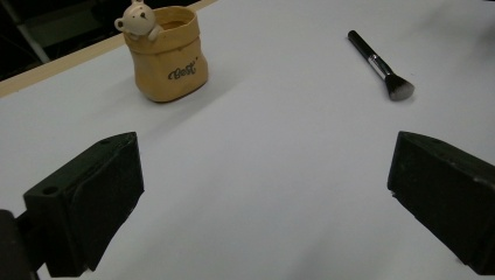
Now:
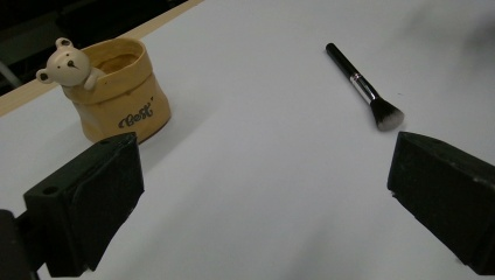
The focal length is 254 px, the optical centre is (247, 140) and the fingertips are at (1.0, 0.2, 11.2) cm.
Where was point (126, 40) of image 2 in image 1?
[180, 8]
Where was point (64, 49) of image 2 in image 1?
[138, 4]
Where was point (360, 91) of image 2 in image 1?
[376, 69]
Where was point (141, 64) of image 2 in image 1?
[192, 27]
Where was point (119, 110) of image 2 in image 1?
[171, 62]
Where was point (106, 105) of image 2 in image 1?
[162, 57]
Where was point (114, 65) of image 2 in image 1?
[169, 27]
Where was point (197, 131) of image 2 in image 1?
[230, 92]
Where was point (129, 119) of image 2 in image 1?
[176, 72]
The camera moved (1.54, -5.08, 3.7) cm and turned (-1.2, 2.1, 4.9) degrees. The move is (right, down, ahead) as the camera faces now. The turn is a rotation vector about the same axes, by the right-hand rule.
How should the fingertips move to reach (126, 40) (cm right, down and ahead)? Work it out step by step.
Same point in image 1: (180, 8)
Lens distortion: small
Corrected for the turn = (180, 8) rotated by (1.2, -2.1, -4.9) degrees = (158, 6)
Disparity in y = 6 - 40 = -34 px
Pixels from centre = 6 - 140 = -134 px
Depth = (focal length × move down - pixels from centre × move ahead) / disparity = (254 × (-5.08) - (-134) × 3.7) / (-34) = (-1290.32 - (-495.8)) / (-34) = -794.52 / (-34) = 23.4 cm
Right of the camera = (x - centre x) × depth / focal length = (126 - 247) × 23.4 / 254 = -11.1 cm
Down from the camera = (y - centre y) × depth / focal length = (40 - 140) × 23.4 / 254 = -9.2 cm
Offset = (right, down, depth) - fingertips = (-11.1, -9.2, 23.4) - (1.0, 0.2, 11.2) = (-12.1, -9.4, 12.2) cm
Would the fingertips close on that exact spot? no
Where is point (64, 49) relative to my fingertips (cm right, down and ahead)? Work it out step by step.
Same point in image 1: (138, 4)
Lens distortion: small
Corrected for the turn = (138, 4) rotated by (1.2, -2.1, -4.9) degrees = (114, 5)
Disparity in x = 114 - 64 = 50 px
Pixels from centre = 114 - 247 = -133 px
Depth = (focal length × move right - pixels from centre × move ahead) / disparity = (254 × 1.54 - (-133) × 3.7) / 50 = (391.16 - (-492.1)) / 50 = 883.26 / 50 = 17.7 cm
Right of the camera ≈ -12.9 cm
Down from the camera ≈ -6.4 cm
Offset = (right, down, depth) - fingertips = (-12.9, -6.4, 17.7) - (1.0, 0.2, 11.2) = (-13.9, -6.6, 6.5) cm
Would the fingertips close on that exact spot? no
